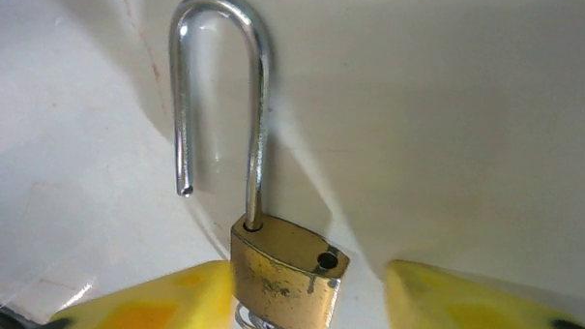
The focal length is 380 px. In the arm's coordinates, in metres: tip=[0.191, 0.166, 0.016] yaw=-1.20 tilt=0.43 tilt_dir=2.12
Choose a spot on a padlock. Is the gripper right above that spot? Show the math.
Padlock: at (287, 284)
Spot straight below the gripper: (313, 279)
Gap right in the image ≈ -0.004 m
Gap up in the image ≈ 0.004 m
Image right, in the arm's axes = (cos(yaw), sin(yaw)) = (cos(-1.20), sin(-1.20)) = (0.362, -0.932)
Image up, in the arm's axes = (-sin(yaw), cos(yaw)) = (0.932, 0.362)
Move = gap right × image right + gap up × image up = -0.004 × (0.362, -0.932) + 0.004 × (0.932, 0.362) = (0.002, 0.005) m
New position = tip + move = (0.191, 0.166) + (0.002, 0.005) = (0.193, 0.171) m
Length of the move = √(0.002² + 0.005²) = 0.005 m
Lined up (within 0.02 m)? 0.005 < 0.02, so yes
